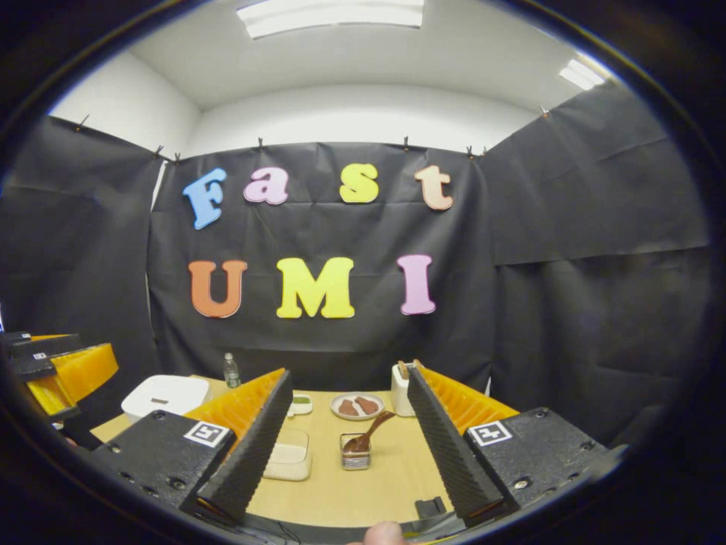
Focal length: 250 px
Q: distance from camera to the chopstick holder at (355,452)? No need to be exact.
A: About 448 mm
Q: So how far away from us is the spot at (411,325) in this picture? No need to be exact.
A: About 1127 mm
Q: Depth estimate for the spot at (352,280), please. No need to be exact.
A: About 1147 mm
